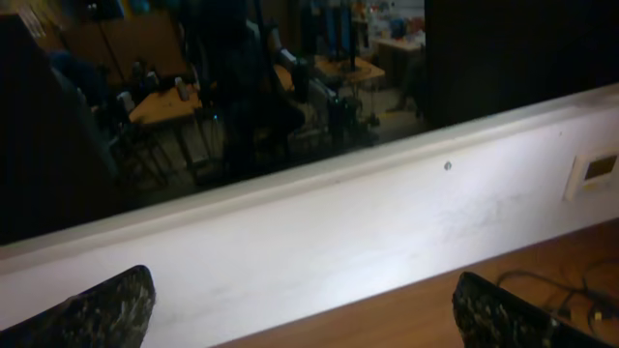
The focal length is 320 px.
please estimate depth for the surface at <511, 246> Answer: Roughly 838 millimeters.
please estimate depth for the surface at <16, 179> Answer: Roughly 945 millimeters.
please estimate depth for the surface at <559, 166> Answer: Roughly 730 millimeters.
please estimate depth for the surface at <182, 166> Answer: Roughly 2686 millimeters.
